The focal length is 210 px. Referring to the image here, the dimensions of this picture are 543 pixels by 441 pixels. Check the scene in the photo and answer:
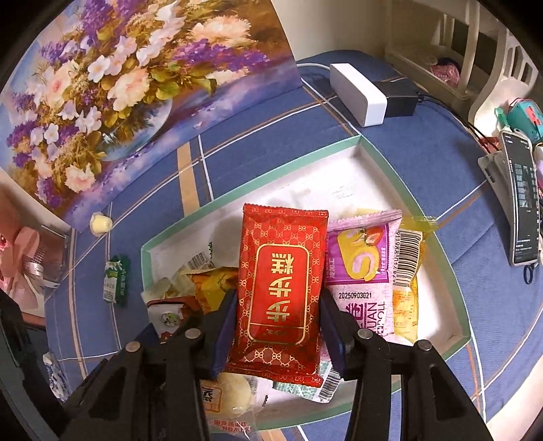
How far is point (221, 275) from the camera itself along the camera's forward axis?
0.495 ft

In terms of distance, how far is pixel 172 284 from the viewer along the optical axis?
17.5cm

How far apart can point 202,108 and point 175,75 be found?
0.244 ft

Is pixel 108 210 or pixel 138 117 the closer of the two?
pixel 138 117

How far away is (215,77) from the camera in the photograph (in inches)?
9.06

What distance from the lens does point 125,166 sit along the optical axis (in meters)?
0.290

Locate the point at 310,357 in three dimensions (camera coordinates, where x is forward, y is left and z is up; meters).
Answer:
(0.102, -0.020, -0.067)

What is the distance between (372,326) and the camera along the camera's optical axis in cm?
10.3

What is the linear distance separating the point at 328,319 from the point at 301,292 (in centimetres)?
2.4

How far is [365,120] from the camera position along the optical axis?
0.685 ft

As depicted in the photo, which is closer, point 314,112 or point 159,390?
point 159,390

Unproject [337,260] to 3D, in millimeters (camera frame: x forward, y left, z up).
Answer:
(120, -38, -13)

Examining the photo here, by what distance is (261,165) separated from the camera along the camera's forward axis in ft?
0.805

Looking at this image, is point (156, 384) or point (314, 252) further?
point (314, 252)

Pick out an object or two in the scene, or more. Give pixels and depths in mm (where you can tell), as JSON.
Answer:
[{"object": "tray", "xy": [258, 185], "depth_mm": 213}, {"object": "white box", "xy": [360, 93], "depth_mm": 189}, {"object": "pink roll-cake pack", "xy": [363, 271], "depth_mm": 112}, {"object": "propped phone", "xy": [521, 200]}, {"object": "red-and-gold cake pack", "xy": [280, 288], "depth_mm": 115}]

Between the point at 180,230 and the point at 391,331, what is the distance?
229 mm

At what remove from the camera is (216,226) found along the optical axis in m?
0.230

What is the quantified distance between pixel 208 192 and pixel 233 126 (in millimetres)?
120
